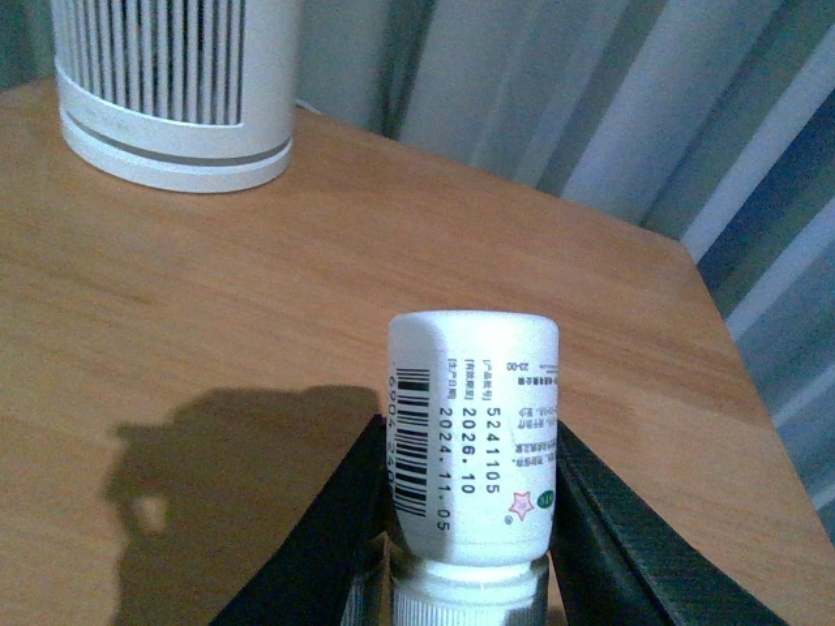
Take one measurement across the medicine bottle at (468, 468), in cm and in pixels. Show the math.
Physical size ≈ 2.6 cm
Endpoints: (386, 467), (554, 470)
Size in pixels = √((554 - 386)² + (470 - 467)²) = 168 px
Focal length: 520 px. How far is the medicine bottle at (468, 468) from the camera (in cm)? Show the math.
Distance from the camera = focal length · physical size / size in pixels = 520 · 2.6 / 168 = 8.0 cm
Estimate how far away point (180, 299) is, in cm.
21.7
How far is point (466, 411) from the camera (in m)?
0.08
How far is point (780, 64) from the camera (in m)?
0.40
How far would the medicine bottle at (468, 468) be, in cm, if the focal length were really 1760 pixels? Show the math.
Distance from the camera = focal length · physical size / size in pixels = 1760 · 2.6 / 168 = 27.2 cm
